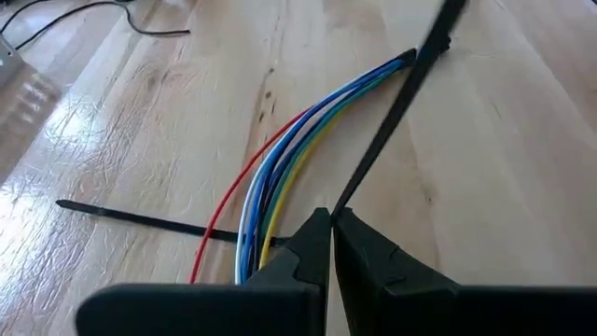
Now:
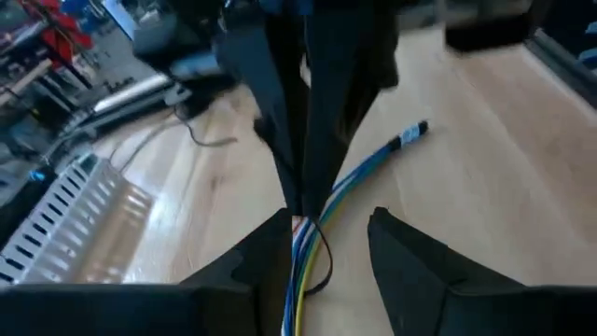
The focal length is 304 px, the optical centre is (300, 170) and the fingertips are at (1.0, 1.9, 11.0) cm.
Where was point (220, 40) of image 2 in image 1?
out of view
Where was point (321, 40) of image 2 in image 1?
out of view
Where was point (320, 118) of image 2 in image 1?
out of view
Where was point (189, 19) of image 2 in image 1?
out of view
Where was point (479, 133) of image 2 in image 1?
[512, 63]
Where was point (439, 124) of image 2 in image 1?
[462, 45]
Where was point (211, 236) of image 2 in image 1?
[141, 145]
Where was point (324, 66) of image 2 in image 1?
out of view
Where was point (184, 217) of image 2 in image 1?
[105, 117]
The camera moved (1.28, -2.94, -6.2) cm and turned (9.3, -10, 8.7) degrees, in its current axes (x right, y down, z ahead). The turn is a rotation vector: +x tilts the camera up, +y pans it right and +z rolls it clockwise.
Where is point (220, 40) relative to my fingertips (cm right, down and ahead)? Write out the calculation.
In image 1: out of view, so can't triangulate
Depth by eye ≈ 12.3 cm
Right of the camera = (x − centre x) × depth ÷ focal length = (220 − 300) × 12.3 ÷ 304 = -3.2 cm
Down from the camera = (y − centre y) × depth ÷ focal length = (40 − 170) × 12.3 ÷ 304 = -5.3 cm
Offset = (right, down, depth) − fingertips = (-3.2, -5.3, 12.3) − (1.0, 1.9, 11.0) = (-4.2, -7.2, 1.3) cm
Would the fingertips close on that exact spot? no
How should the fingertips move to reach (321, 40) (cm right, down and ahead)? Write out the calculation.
In image 1: out of view, so can't triangulate
Depth by eye ≈ 10.7 cm
Right of the camera = (x − centre x) × depth ÷ focal length = (321 − 300) × 10.7 ÷ 304 = 0.7 cm
Down from the camera = (y − centre y) × depth ÷ focal length = (40 − 170) × 10.7 ÷ 304 = -4.6 cm
Offset = (right, down, depth) − fingertips = (0.7, -4.6, 10.7) − (1.0, 1.9, 11.0) = (-0.3, -6.5, -0.3) cm
Would the fingertips close on that exact spot? no
